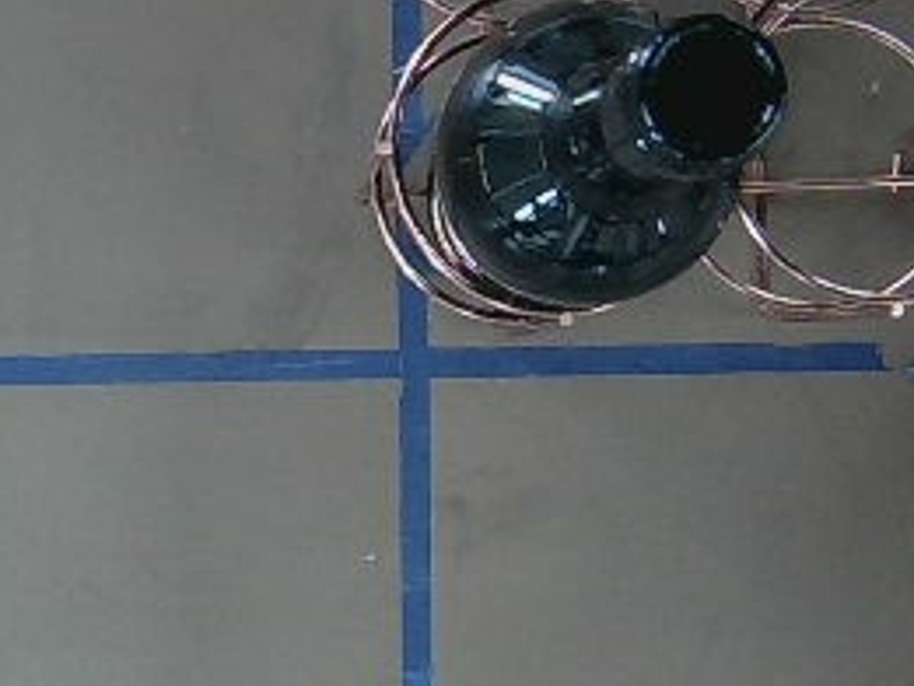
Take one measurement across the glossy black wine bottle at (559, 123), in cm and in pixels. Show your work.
Real size ≈ 7.0 cm
Endpoints: (462, 71), (728, 213)
Size in the image = sqrt((728 - 462)^2 + (213 - 71)^2) = 302 px
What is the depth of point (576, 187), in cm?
34.9
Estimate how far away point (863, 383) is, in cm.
53.2
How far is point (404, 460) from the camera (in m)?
0.534
